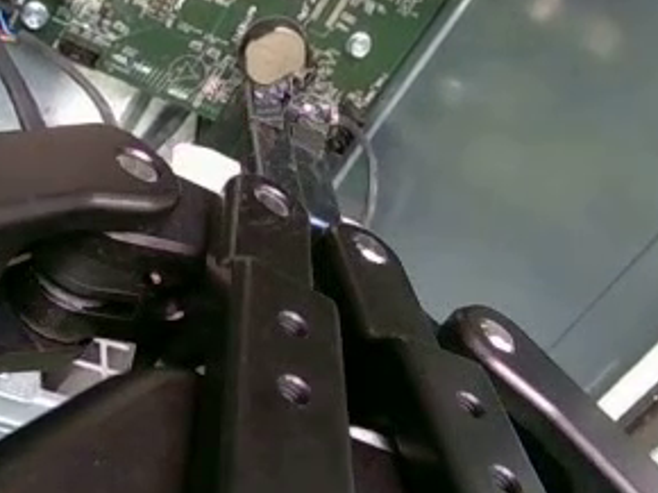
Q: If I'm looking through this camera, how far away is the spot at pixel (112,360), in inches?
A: 5 in.
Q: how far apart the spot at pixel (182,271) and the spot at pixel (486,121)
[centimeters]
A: 15 cm.
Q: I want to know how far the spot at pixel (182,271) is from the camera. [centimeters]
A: 12 cm.
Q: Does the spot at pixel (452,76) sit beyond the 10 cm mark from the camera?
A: Yes.
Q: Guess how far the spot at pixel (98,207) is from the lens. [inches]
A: 4 in.
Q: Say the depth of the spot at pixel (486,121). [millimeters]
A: 252 mm.
